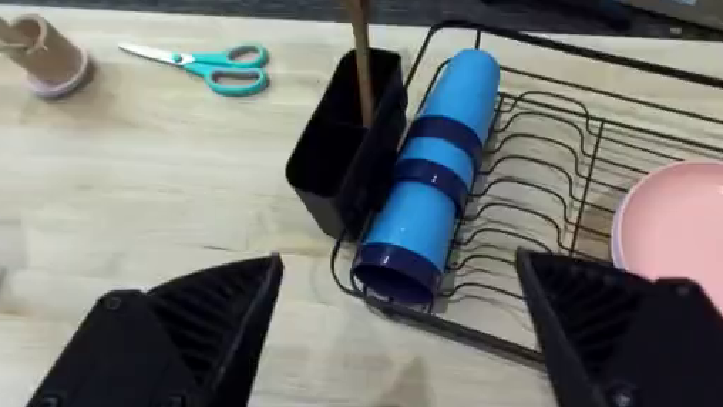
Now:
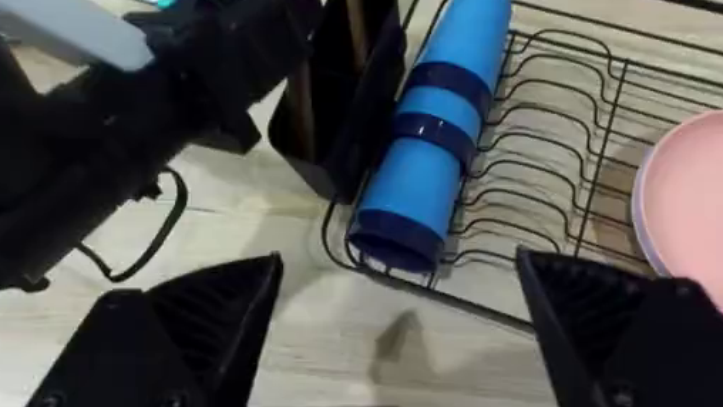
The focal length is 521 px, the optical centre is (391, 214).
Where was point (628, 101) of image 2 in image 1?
[605, 155]
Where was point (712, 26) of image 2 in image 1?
[677, 91]
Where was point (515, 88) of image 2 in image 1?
[504, 142]
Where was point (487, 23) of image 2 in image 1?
[478, 84]
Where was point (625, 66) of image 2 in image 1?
[601, 124]
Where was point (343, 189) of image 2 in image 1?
[350, 227]
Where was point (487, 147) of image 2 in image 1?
[479, 193]
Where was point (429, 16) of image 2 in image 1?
[427, 78]
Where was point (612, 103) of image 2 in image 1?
[591, 156]
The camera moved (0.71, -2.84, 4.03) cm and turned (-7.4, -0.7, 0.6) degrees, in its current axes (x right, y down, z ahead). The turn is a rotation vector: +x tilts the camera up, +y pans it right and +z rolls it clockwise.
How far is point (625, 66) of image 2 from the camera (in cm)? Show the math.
Match in image 1: (601, 124)
Lens distortion: small
Corrected for the turn = (601, 124) rotated by (7.4, 0.7, -0.6) degrees = (614, 50)
Parallax in y = 50 − 66 = -16 px
Pixels from centre = 50 − 214 = -164 px
Depth = (focal length × move down − pixels from centre × move ahead) / parallax = (521 × (-2.84) − (-164) × 4.03) / (-16) = (-1479.64 − (-660.92)) / (-16) = -818.72 / (-16) = 51.2 cm
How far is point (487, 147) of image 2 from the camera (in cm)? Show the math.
Match in image 1: (479, 193)
Lens distortion: small
Corrected for the turn = (479, 193) rotated by (7.4, 0.7, -0.6) degrees = (486, 124)
Parallax in y = 124 − 147 = -23 px
Pixels from centre = 124 − 214 = -90 px
Depth = (focal length × move down − pixels from centre × move ahead) / parallax = (521 × (-2.84) − (-90) × 4.03) / (-23) = (-1479.64 − (-362.7)) / (-23) = -1116.94 / (-23) = 48.6 cm
